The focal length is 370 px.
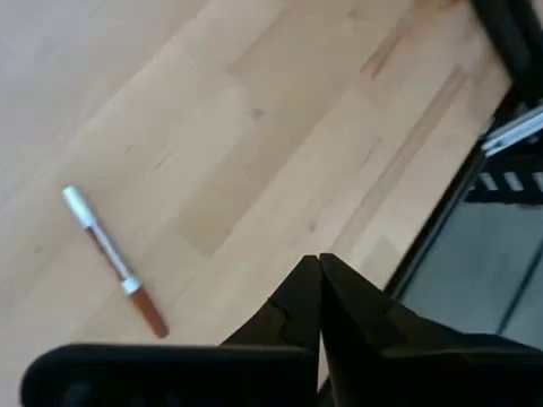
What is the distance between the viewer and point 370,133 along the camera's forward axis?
0.389m

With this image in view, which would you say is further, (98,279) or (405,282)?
(405,282)

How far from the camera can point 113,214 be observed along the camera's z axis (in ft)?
0.894

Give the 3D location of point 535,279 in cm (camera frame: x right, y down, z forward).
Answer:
(137.5, 39.8, 188.0)

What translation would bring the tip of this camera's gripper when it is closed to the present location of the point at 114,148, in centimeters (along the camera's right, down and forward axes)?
(-12.6, -6.1, 16.1)

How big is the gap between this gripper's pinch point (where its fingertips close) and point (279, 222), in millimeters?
233

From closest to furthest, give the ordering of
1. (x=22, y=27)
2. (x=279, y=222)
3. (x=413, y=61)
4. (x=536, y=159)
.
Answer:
(x=22, y=27) → (x=279, y=222) → (x=413, y=61) → (x=536, y=159)

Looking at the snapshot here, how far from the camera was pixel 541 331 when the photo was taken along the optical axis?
1.918 m

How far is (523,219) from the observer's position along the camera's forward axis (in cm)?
180.1

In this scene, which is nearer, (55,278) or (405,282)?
(55,278)

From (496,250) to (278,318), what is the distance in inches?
77.28

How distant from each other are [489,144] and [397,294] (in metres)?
0.228

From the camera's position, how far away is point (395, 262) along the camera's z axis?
41.7 cm

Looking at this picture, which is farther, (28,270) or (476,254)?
(476,254)

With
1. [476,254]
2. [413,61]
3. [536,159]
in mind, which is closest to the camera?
[413,61]

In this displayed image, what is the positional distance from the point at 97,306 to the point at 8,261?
0.067 m

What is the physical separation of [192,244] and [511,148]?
0.523 metres

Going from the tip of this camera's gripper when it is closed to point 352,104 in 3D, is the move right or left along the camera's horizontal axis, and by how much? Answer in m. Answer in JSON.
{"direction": "right", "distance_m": 0.072}

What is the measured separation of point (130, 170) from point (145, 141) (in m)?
0.024

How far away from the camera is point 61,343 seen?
26.0 cm

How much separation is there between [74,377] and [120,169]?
10.24 inches

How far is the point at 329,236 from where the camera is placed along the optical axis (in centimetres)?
37.1

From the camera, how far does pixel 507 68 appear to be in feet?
1.593

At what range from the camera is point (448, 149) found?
452mm

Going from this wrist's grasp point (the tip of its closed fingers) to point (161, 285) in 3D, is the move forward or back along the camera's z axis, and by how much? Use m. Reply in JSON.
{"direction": "forward", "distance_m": 0.184}

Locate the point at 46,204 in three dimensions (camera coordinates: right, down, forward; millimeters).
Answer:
(-155, 0, 252)

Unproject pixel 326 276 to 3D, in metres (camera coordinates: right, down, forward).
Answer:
(0.013, 0.018, 0.088)
